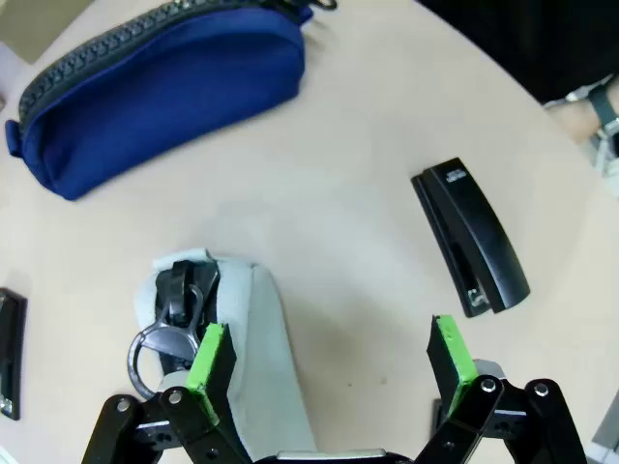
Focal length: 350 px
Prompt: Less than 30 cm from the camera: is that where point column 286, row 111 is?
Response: yep

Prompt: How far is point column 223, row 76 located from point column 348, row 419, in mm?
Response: 255 mm

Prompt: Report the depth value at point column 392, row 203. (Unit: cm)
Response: 25.8 cm

